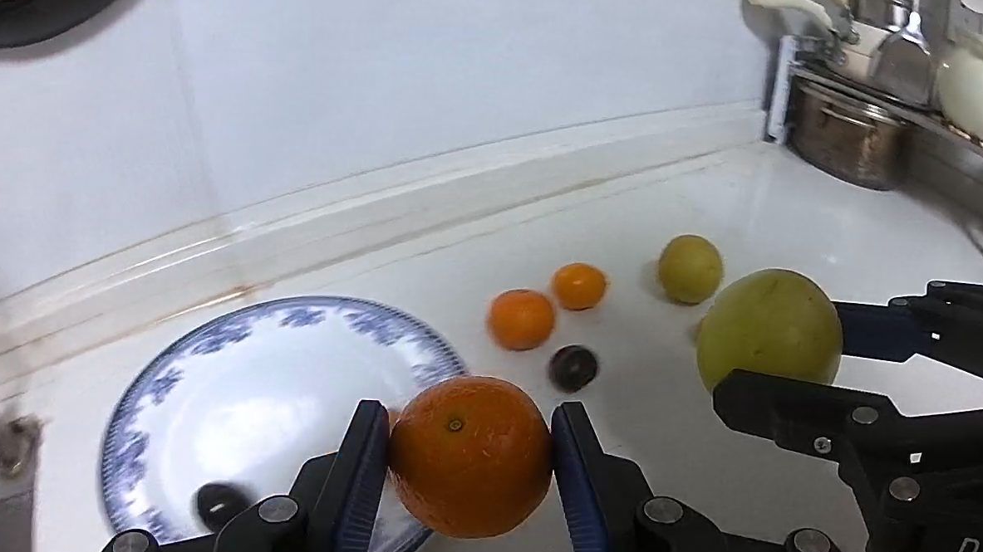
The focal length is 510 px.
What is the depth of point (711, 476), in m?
0.227
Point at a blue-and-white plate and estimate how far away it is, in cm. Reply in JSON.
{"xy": [260, 389], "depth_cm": 28.2}
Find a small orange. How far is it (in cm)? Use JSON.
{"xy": [468, 449], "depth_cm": 10.7}
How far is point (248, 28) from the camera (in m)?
0.284
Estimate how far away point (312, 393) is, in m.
0.280
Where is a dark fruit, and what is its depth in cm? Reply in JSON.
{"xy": [574, 367], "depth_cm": 27.1}
